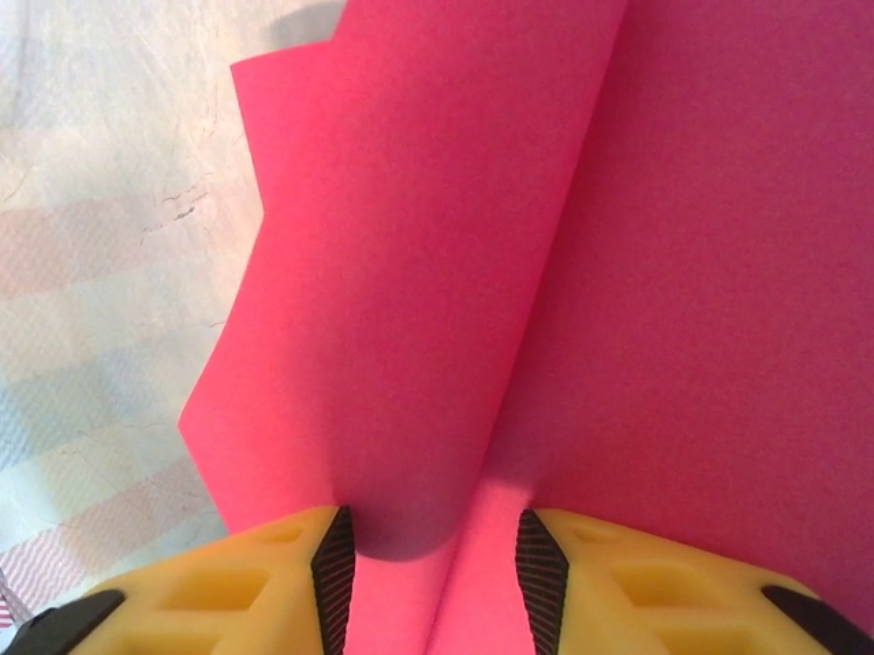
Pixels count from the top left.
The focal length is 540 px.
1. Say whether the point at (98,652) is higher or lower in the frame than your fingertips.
lower
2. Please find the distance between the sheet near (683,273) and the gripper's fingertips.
2.3 in
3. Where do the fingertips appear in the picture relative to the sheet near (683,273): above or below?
below
